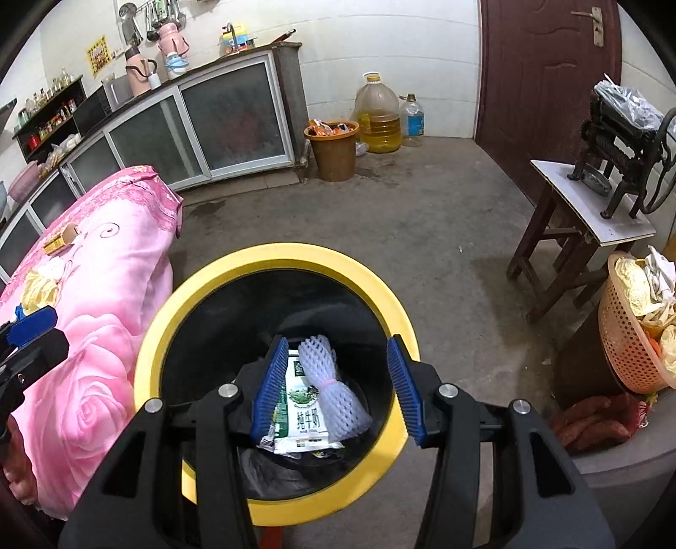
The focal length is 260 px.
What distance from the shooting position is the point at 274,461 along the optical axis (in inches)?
12.88

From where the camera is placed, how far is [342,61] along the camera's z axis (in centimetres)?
118.5

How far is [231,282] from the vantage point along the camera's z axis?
0.921 feet

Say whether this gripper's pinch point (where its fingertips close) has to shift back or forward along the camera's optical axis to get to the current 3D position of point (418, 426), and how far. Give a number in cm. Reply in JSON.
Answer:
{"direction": "back", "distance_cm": 6.4}

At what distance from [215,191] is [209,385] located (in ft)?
4.236

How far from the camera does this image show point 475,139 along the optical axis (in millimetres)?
1503

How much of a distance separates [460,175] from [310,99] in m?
1.034

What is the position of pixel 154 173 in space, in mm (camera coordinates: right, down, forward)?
(-569, -312, 611)

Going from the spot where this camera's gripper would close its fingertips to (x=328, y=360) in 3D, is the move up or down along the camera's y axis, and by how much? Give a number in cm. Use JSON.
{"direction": "down", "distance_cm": 7.8}

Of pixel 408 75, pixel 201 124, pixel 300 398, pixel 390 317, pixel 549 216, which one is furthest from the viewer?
pixel 408 75

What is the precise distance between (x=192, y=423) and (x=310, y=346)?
0.291m

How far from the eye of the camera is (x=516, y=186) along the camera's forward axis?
3.734 feet

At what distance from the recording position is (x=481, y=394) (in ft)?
1.851

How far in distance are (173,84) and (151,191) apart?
0.729 meters

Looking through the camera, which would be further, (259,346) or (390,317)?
(259,346)

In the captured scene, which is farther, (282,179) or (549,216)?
(282,179)

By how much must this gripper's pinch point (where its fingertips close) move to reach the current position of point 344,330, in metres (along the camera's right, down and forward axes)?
(0.007, 0.032, 0.186)

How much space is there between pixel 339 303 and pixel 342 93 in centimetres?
159.3

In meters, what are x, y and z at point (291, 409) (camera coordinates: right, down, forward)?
(-0.063, 0.185, 0.317)

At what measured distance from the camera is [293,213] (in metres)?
1.132

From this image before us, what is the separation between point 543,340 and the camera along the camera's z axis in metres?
0.616

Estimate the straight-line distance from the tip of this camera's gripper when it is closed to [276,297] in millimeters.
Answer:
194

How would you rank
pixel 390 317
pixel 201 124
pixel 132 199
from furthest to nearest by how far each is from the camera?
pixel 201 124 > pixel 132 199 > pixel 390 317

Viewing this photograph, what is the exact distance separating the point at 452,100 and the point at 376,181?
3.022 feet

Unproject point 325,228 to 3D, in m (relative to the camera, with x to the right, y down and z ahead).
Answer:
(-0.051, -0.188, 1.043)

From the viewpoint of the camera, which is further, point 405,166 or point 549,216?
point 405,166

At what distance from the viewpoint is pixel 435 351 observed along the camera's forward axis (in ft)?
2.185
